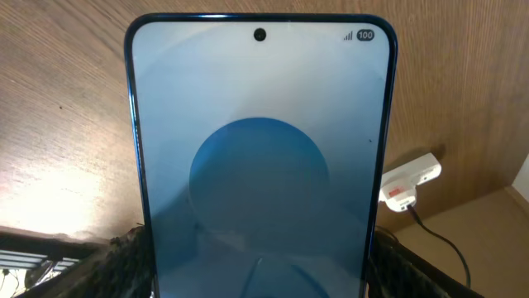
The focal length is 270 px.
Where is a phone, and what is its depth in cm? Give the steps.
Position in the image: (259, 88)
Edge pixels: (136, 156), (383, 156)
Apparent size = 383 − 136 = 247 px
True size ≈ 7.6 cm
Depth = focal length × true size ÷ apparent size = 270 × 7.6 ÷ 247 = 8.3 cm
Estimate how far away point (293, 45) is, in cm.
7.4
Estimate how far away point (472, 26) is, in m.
0.264
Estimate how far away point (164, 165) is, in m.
0.084
